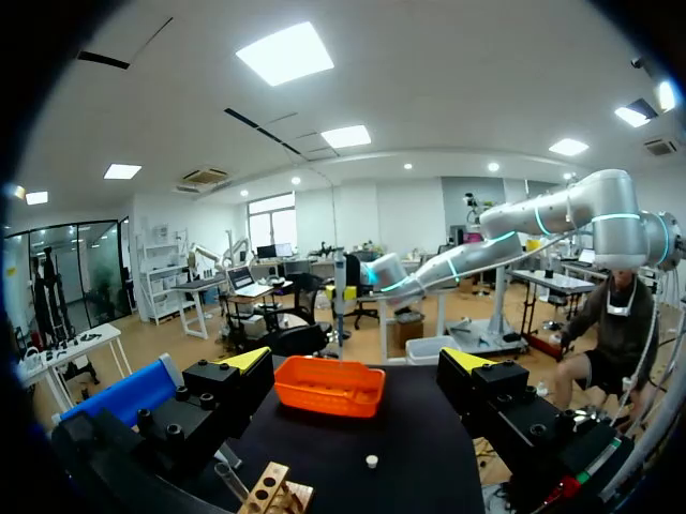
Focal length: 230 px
From the viewpoint of this photo, the bin located at <330, 384> is 62 cm away.
From the viewpoint of this photo, the point at <209, 290> is 429 cm away.
From the viewpoint of this photo, the point at <498, 186> is 460 cm away.
From the viewpoint of this photo, the point at <382, 185> is 512 cm away.
